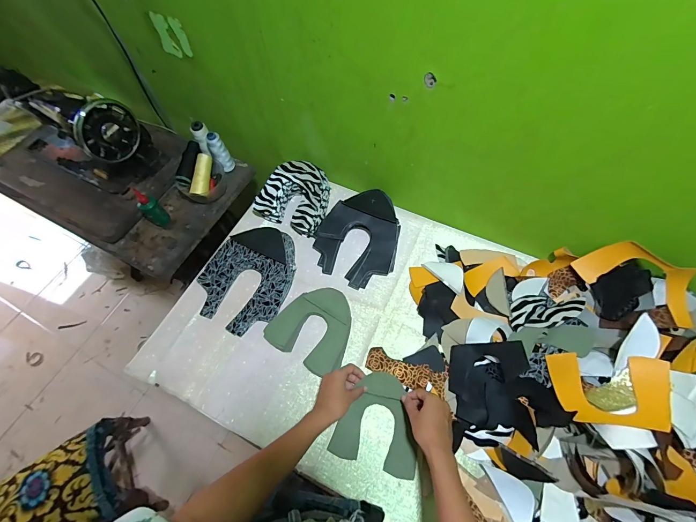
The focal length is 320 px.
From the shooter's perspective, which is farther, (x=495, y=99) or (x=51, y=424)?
(x=51, y=424)

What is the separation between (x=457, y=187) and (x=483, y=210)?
79 mm

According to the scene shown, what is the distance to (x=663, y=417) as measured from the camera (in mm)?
449

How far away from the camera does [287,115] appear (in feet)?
2.355

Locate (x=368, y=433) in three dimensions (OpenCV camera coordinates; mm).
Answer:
(38, 314, 575)

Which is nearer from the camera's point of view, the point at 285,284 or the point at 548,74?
the point at 548,74

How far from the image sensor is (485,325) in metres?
0.622

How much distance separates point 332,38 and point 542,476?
2.594ft

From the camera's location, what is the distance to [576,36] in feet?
1.235

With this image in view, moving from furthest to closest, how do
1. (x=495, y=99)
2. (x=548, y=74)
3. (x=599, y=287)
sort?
(x=599, y=287) > (x=495, y=99) > (x=548, y=74)

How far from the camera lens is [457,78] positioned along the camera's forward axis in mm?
479

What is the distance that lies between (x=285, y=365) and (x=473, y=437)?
370mm

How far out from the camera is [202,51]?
689 millimetres

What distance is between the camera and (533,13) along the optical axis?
1.247ft

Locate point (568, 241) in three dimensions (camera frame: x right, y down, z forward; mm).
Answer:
(450, -40, 644)

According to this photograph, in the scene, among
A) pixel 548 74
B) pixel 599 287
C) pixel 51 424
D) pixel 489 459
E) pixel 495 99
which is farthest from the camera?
pixel 51 424

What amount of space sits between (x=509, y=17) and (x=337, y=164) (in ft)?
1.449

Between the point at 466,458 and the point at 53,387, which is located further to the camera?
the point at 53,387

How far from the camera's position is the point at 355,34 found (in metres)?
0.493

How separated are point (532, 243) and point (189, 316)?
763mm

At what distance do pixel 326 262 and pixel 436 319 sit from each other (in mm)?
273

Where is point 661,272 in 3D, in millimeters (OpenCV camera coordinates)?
(561, 21, 565)

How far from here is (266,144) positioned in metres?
0.834
